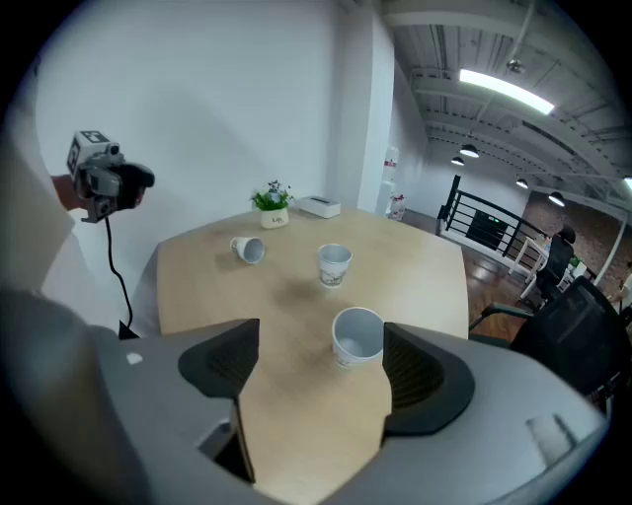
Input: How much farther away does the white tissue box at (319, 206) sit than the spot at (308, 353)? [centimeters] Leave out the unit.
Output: 50.3
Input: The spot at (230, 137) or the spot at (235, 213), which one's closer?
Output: spot at (230, 137)
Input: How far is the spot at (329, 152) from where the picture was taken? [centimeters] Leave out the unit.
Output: 105.2
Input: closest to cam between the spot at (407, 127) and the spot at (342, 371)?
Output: spot at (342, 371)
